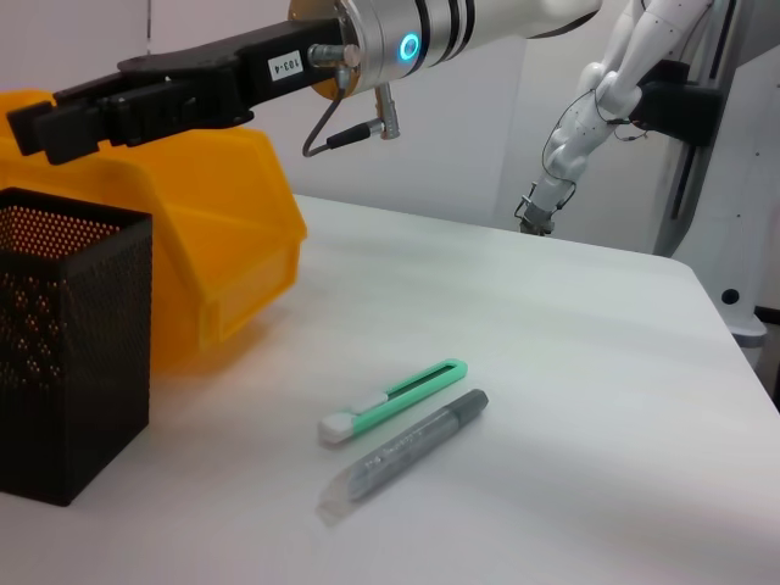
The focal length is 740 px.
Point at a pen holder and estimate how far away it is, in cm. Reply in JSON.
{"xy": [74, 256], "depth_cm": 27.8}
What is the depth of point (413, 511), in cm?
33.4
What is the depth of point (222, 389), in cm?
41.3
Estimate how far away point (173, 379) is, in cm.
41.7
